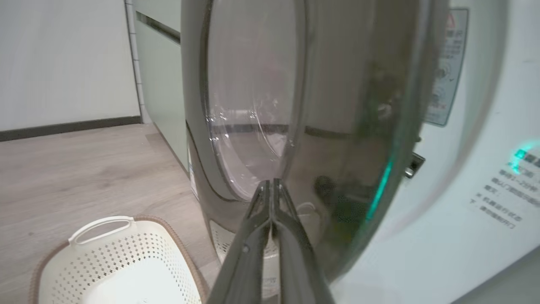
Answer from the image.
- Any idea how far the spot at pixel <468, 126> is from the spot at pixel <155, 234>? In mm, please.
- 561 millimeters.
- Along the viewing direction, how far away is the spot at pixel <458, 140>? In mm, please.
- 148 millimeters.
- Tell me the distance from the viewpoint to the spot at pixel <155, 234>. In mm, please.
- 469 millimeters.
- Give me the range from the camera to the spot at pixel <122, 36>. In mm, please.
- 854 millimeters.
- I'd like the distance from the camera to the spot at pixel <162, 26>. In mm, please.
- 554 millimeters.
